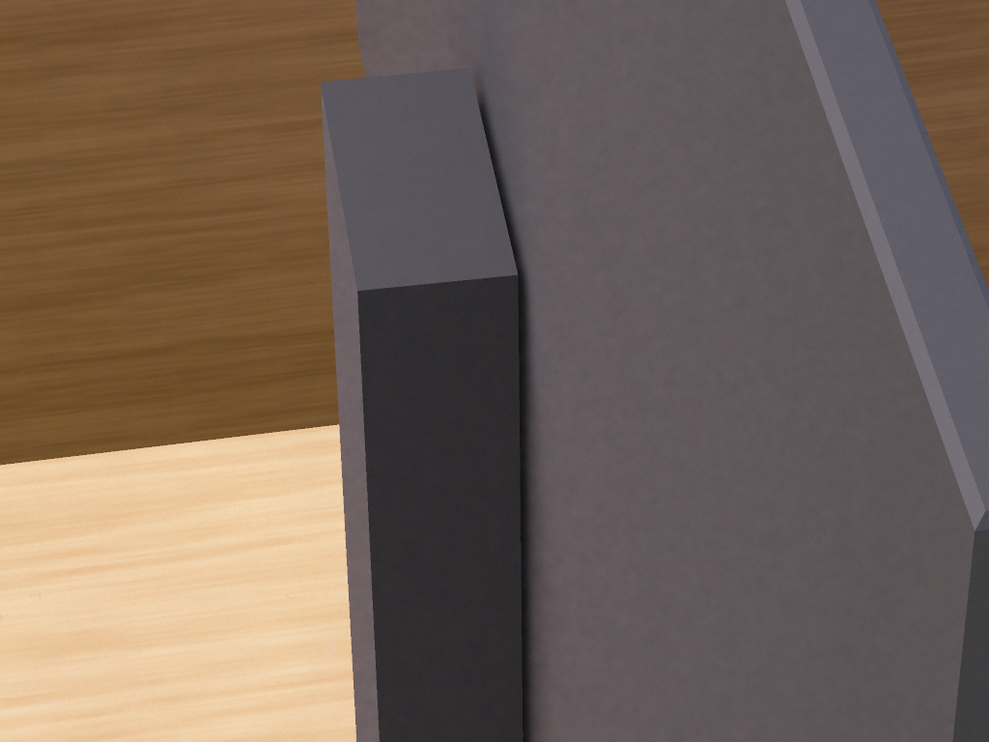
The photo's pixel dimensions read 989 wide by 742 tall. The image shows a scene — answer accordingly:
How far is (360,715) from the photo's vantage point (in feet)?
2.174

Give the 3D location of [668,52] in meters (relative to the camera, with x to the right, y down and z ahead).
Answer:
(0.019, -0.035, 0.386)

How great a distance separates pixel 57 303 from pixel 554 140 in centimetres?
63.2

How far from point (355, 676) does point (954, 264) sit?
15.36 inches

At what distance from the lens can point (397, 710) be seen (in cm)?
60.5

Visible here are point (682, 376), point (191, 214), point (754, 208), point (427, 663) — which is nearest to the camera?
point (754, 208)

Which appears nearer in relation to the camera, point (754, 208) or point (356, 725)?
point (754, 208)

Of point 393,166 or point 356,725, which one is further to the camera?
point 356,725

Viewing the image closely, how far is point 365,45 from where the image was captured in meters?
0.842

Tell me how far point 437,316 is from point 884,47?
24.4cm

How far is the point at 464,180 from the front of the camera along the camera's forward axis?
0.564 metres

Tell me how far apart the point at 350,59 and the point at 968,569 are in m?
0.811

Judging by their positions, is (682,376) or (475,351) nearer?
(682,376)

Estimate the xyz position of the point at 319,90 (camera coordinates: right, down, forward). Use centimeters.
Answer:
(-5.3, -8.5, 107.2)

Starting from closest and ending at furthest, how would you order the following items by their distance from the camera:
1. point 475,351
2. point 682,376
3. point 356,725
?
point 682,376 → point 475,351 → point 356,725

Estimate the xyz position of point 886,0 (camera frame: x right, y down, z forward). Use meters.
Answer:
(0.121, -0.114, 1.086)

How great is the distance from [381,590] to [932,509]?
31.3cm

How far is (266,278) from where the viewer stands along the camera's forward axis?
1116mm

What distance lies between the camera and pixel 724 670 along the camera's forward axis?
39.1 cm

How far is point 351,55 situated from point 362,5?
0.229 metres

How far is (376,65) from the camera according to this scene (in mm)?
814

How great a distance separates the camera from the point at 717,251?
36.7 centimetres

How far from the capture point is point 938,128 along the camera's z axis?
3.682 feet
